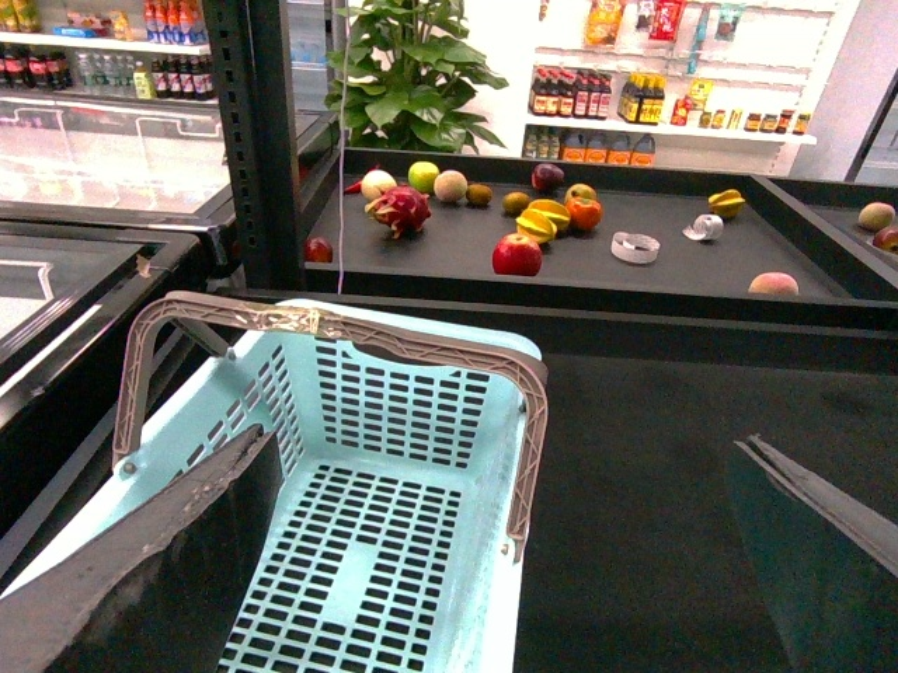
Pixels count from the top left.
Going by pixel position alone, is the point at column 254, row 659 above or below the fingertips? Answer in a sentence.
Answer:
In the photo, the point at column 254, row 659 is below the fingertips.
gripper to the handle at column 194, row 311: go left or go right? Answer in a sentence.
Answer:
Relative to my fingers, the handle at column 194, row 311 is on my left.
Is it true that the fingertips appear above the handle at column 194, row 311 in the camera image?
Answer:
No.
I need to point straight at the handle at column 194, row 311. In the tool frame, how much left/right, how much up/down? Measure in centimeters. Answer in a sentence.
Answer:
To center the handle at column 194, row 311 on the tool axis, the gripper moves 17.9 cm left and 10.0 cm down.
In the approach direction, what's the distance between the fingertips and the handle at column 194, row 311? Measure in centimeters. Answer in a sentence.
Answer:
Along where the gripper points, the separation between its tips and the handle at column 194, row 311 is 25.8 cm.
